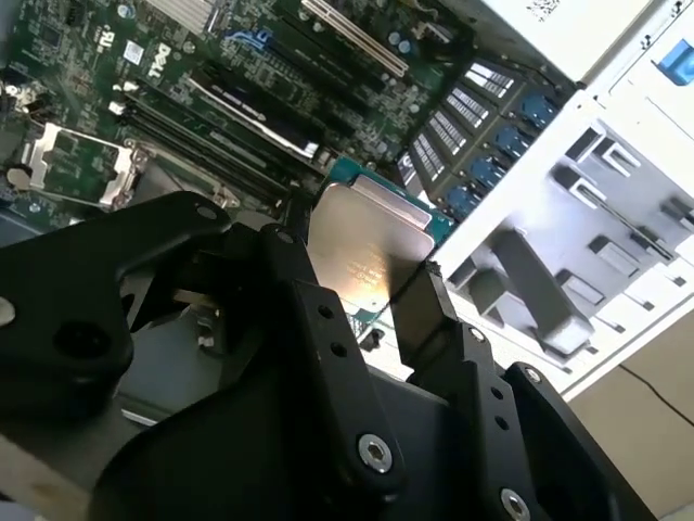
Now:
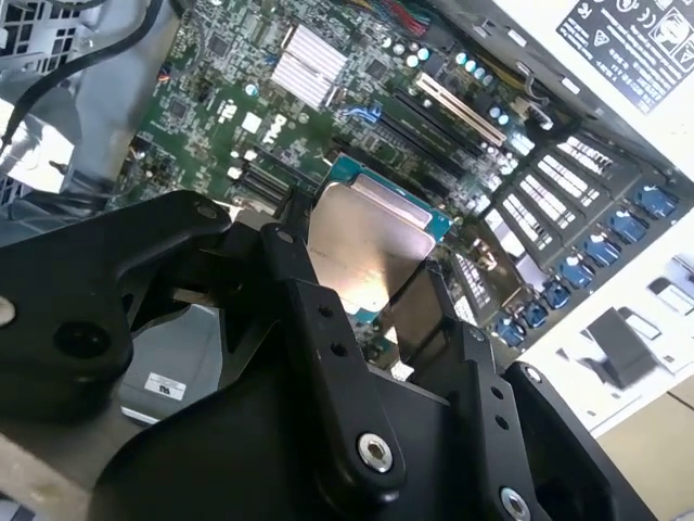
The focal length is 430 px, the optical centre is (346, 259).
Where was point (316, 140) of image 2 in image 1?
[205, 74]
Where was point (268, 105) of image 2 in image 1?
[148, 32]
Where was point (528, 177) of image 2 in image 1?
[438, 114]
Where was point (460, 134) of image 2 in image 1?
[360, 65]
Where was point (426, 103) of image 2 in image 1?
[317, 27]
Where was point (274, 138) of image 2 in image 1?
[160, 71]
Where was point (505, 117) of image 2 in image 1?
[406, 44]
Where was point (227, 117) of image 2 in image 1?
[105, 46]
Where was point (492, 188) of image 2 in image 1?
[404, 129]
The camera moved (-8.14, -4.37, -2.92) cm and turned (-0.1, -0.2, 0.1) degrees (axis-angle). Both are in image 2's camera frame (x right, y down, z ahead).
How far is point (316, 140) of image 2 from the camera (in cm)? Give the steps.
In image 1: (205, 74)
Lens distortion: small
With the camera's turn undone = (205, 74) rotated by (0.1, 0.2, -0.1) degrees = (206, 74)
Disparity in x = 206 - 316 = -110 px
Pixels from centre = 206 - 346 = -140 px
Depth = (focal length · move right - pixels from centre · move ahead) / disparity = (430 · (-8.14) - (-140) · (-2.92)) / (-110) = (-3500.2 - 408.8) / (-110) = -3909 / (-110) = 35.5 cm
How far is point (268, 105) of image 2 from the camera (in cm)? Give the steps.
In image 1: (148, 32)
Lens distortion: small
With the camera's turn undone = (148, 32) rotated by (0.1, 0.2, -0.1) degrees = (149, 32)
Disparity in x = 149 - 268 = -119 px
Pixels from centre = 149 - 346 = -197 px
Depth = (focal length · move right - pixels from centre · move ahead) / disparity = (430 · (-8.14) - (-197) · (-2.92)) / (-119) = (-3500.2 - 575.24) / (-119) = -4075.44 / (-119) = 34.2 cm
